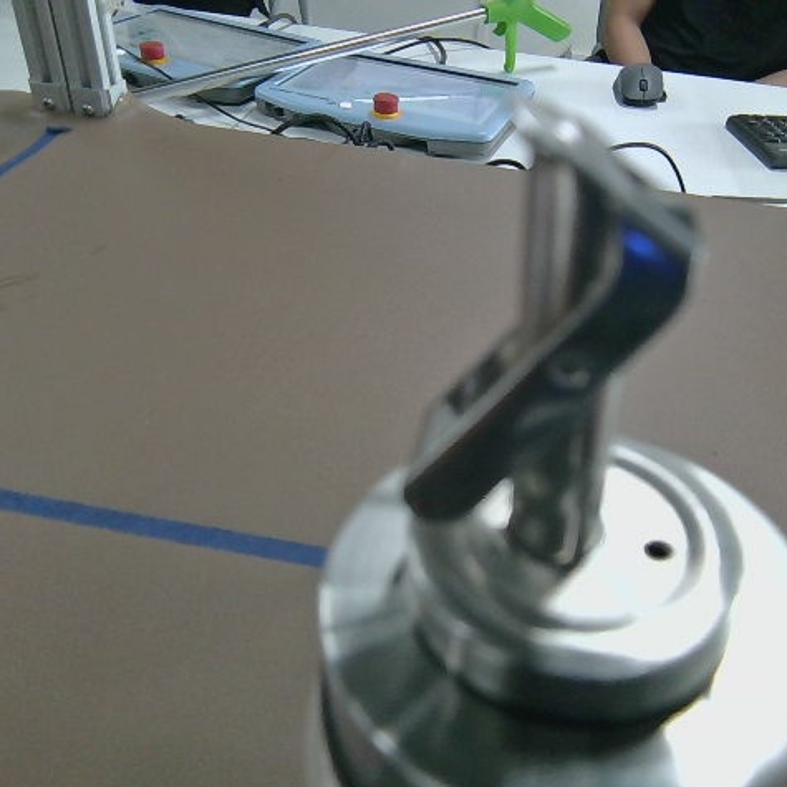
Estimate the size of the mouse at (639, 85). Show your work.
True size ≈ 6.7 cm
Edge pixels: (613, 85), (663, 85)
Size in the image = 663 - 613 = 50 px
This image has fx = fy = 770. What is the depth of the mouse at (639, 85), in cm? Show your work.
Distance = focal length × true size / size in the image = 770 × 6.7 / 50 = 103.2 cm
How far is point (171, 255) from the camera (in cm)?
46.8
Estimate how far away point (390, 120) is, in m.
0.850
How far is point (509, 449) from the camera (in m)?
0.120
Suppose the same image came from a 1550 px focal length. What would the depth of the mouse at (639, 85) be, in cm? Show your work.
Distance = focal length × true size / size in the image = 1550 × 6.7 / 50 = 207.7 cm
